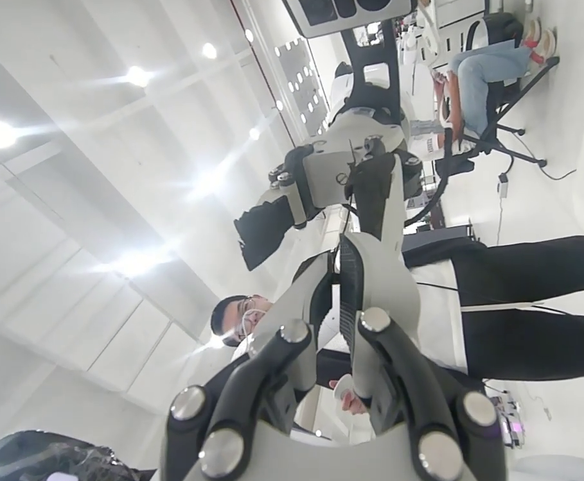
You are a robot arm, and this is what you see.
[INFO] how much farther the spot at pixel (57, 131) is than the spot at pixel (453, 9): 1.6 meters.
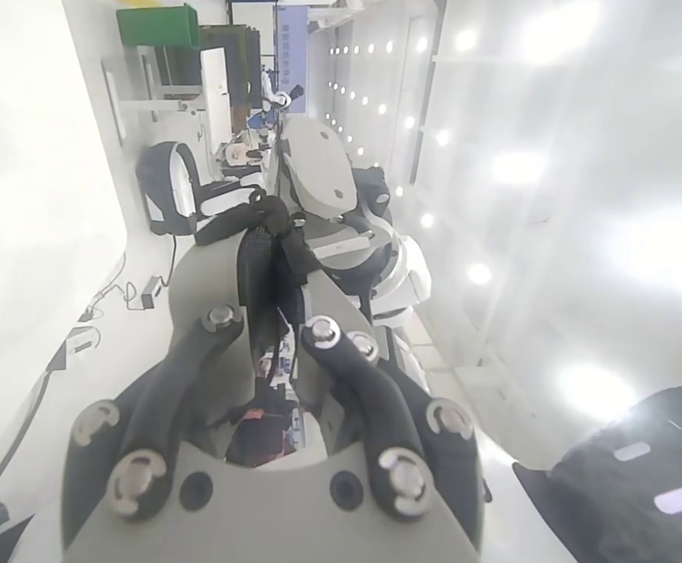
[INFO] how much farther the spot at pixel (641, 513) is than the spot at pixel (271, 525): 0.4 meters.
